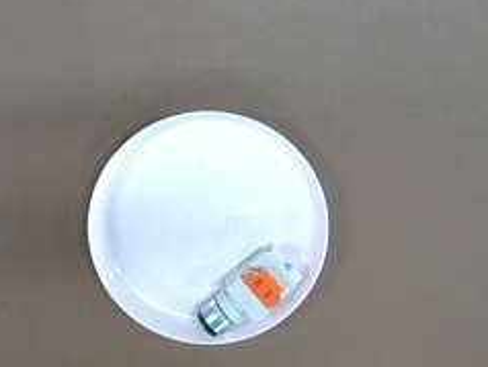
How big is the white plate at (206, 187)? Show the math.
True size: about 18.3 cm
Edges: (89, 227), (327, 227)
Apparent size = 327 - 89 = 238 px
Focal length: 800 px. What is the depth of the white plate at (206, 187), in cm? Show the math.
Depth = focal length * true size / apparent size = 800 * 18.3 / 238 = 61.5 cm
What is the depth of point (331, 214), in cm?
62.3
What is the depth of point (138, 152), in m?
0.609
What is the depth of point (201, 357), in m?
0.642
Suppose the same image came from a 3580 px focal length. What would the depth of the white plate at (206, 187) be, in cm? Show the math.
Depth = focal length * true size / apparent size = 3580 * 18.3 / 238 = 275.3 cm
